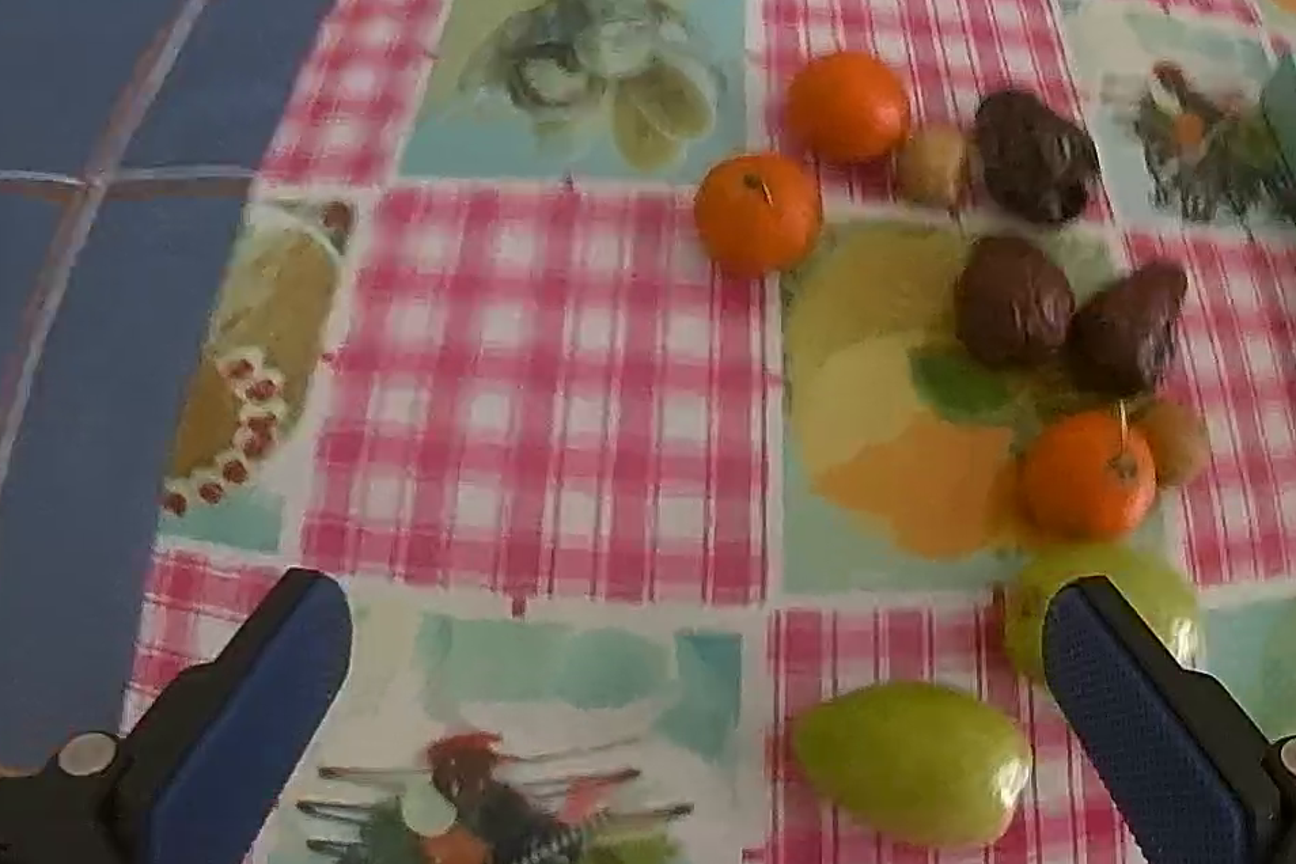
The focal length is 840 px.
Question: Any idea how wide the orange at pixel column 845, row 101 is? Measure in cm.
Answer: 3.9 centimeters

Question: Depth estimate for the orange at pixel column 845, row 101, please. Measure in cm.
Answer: 24.4 centimeters

